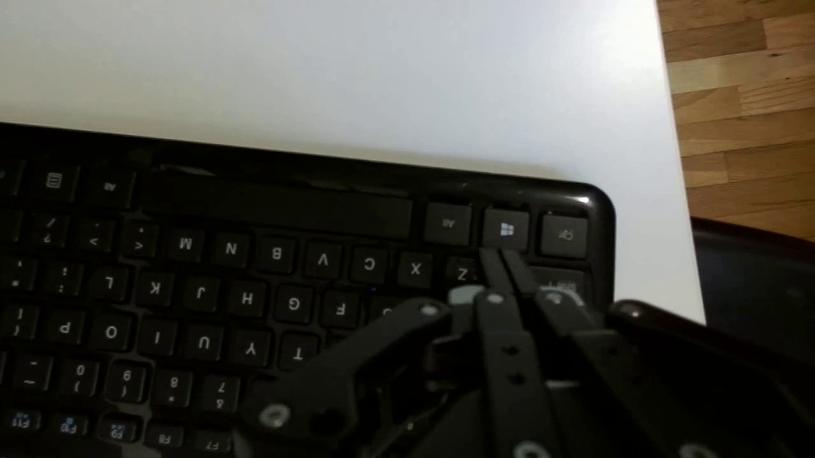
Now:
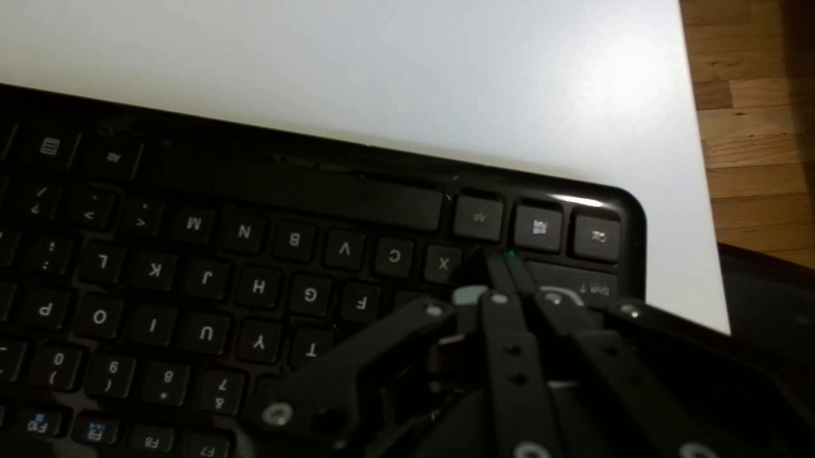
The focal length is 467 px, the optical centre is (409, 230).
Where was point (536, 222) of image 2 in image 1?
[504, 224]
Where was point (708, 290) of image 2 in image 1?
[682, 278]
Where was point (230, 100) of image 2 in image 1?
[213, 120]
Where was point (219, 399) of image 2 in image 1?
[219, 400]
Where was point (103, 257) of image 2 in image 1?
[109, 278]
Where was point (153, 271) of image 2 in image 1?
[153, 289]
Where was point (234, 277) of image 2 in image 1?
[225, 291]
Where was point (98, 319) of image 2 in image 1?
[110, 334]
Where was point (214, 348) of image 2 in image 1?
[212, 356]
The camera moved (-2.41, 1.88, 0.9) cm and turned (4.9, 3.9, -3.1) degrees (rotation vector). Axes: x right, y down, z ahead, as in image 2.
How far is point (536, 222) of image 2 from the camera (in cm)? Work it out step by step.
In image 1: (504, 224)
Lens distortion: small
With the camera's turn undone = (504, 224) rotated by (-4.9, -3.9, 3.1) degrees = (471, 268)
Shift in x = 471 - 536 = -65 px
Pixels from centre = 471 - 409 = 62 px
Depth = (focal length · move right - pixels from centre · move ahead) / shift = (467 · (-2.41) - 62 · 0.9) / (-65) = (-1125.47 - 55.8) / (-65) = -1181.27 / (-65) = 18.2 cm
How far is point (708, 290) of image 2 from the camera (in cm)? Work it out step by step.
In image 1: (682, 278)
Lens distortion: small
With the camera's turn undone = (682, 278) rotated by (-4.9, -3.9, 3.1) degrees = (640, 330)
Shift in x = 640 - 708 = -68 px
Pixels from centre = 640 - 409 = 231 px
Depth = (focal length · move right - pixels from centre · move ahead) / shift = (467 · (-2.41) - 231 · 0.9) / (-68) = (-1125.47 - 207.9) / (-68) = -1333.37 / (-68) = 19.6 cm
